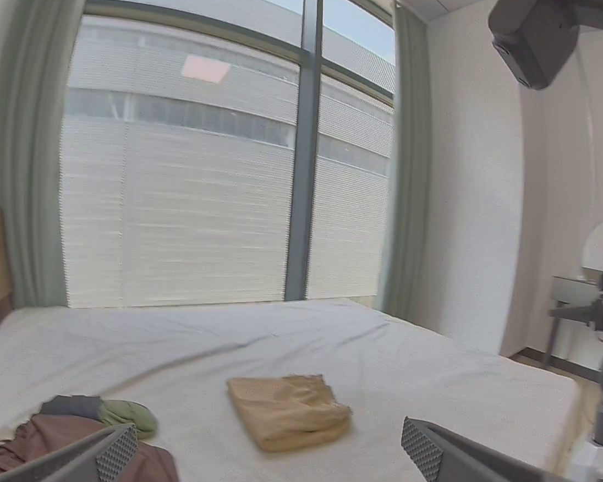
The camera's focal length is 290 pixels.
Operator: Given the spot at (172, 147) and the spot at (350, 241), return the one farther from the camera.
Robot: My answer is the spot at (350, 241).
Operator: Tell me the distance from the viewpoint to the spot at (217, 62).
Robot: Somewhere near 5.1 ft.
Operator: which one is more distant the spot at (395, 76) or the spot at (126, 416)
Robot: It's the spot at (395, 76).
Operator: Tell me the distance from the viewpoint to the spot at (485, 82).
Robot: Looks like 6.4 ft.
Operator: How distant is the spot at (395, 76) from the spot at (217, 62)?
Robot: Straight line: 4.6 ft.
